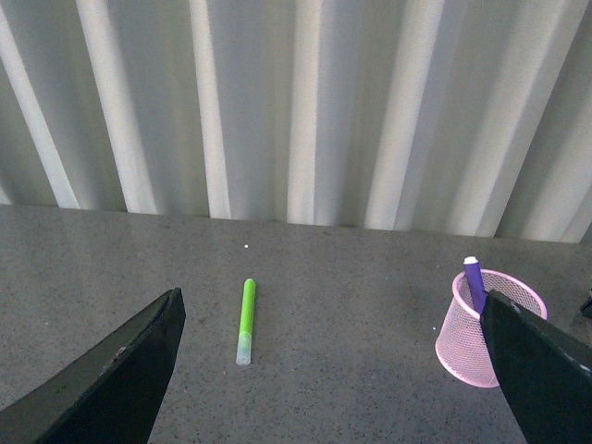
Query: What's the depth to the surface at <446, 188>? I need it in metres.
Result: Looking through the camera, the surface at <446, 188> is about 0.66m away.
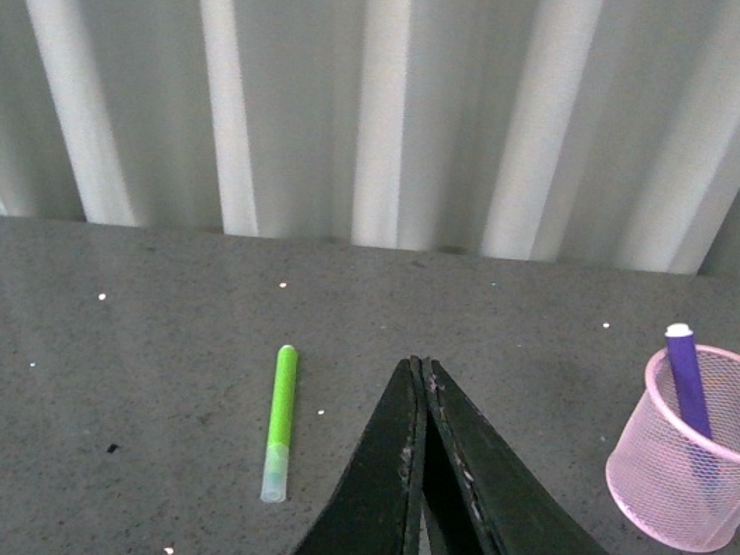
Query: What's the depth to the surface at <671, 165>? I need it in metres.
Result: Looking through the camera, the surface at <671, 165> is about 0.56m away.
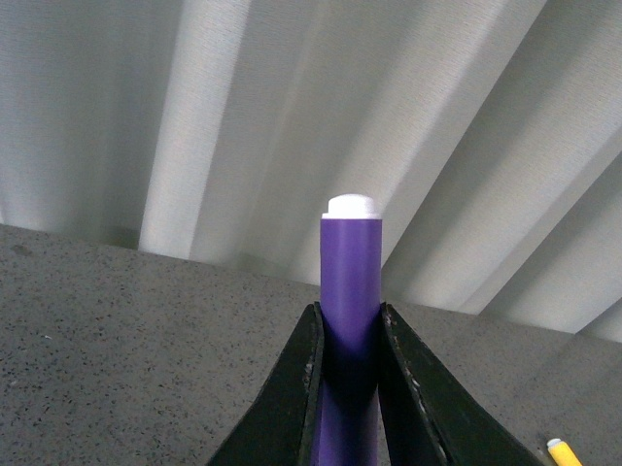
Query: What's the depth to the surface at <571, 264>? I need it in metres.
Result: Looking through the camera, the surface at <571, 264> is about 0.46m away.
